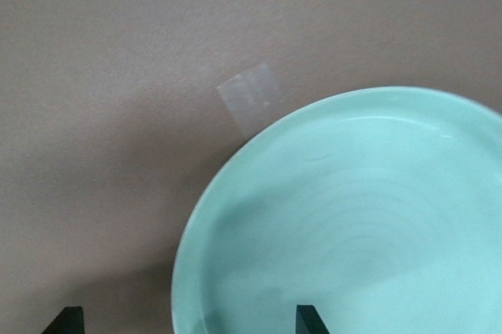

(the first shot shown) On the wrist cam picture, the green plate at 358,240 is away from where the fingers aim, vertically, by three centimetres up.
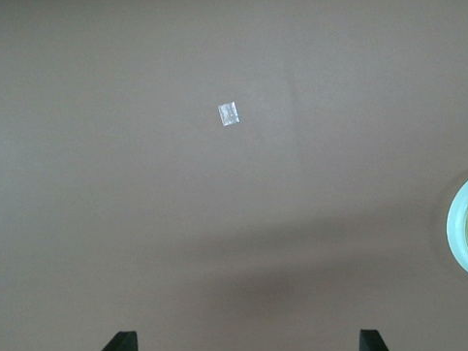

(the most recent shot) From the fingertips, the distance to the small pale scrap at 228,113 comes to forty-one centimetres.
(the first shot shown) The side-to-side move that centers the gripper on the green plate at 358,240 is eight centimetres to the right.
